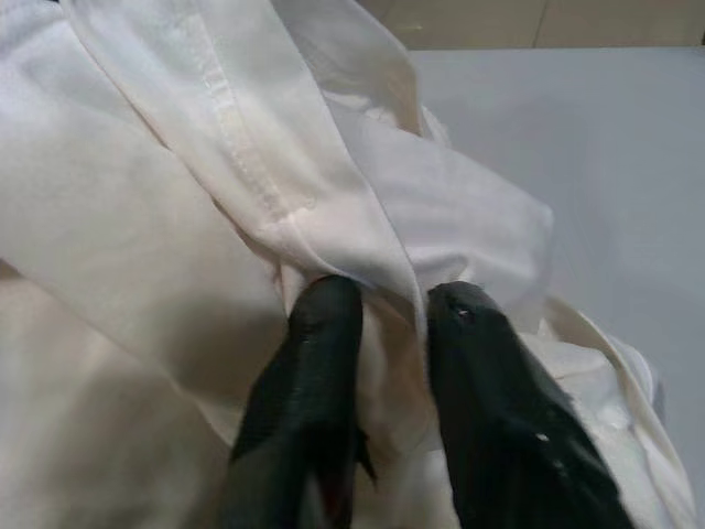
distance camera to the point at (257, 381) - 7.0 cm
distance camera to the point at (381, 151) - 10.8 cm
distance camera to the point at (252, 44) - 9.4 cm
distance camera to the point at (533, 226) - 13.4 cm
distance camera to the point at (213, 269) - 9.1 cm
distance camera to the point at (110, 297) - 8.5 cm
